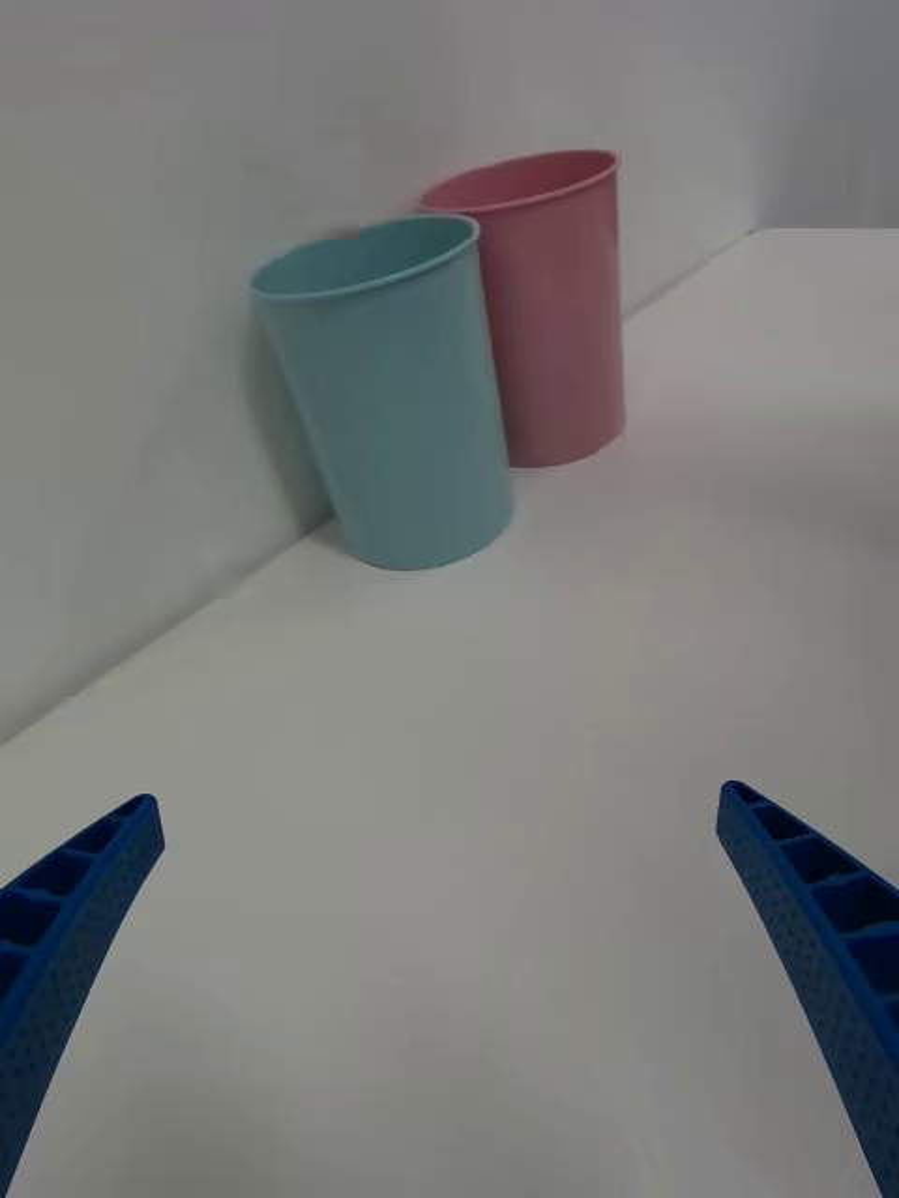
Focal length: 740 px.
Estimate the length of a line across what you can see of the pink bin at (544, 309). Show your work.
True size ≈ 26.3 cm
Edges: (509, 160), (612, 439)
Apparent size = √((612 - 509)² + (439 - 160)²) = 297 px
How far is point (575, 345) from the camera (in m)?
0.602
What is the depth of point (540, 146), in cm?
69.7
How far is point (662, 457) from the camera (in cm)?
63.8
